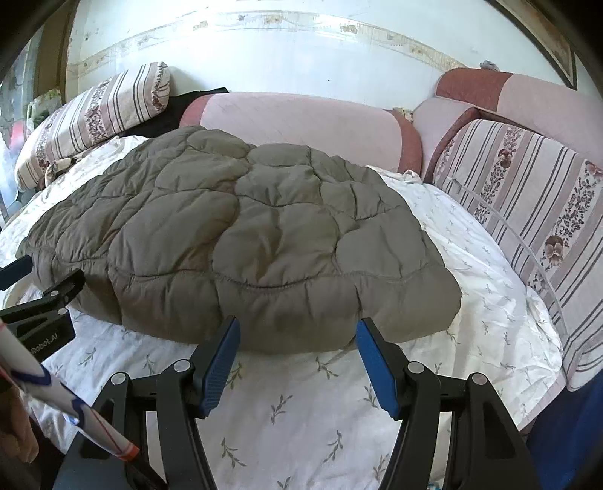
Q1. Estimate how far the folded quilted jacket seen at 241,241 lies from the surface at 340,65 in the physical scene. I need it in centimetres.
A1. About 93.6 centimetres.

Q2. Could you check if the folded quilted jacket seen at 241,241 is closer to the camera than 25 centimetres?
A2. Yes.

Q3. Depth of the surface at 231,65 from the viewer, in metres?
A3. 0.661 metres, roughly.

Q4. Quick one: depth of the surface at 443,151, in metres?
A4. Depth: 0.607 metres.

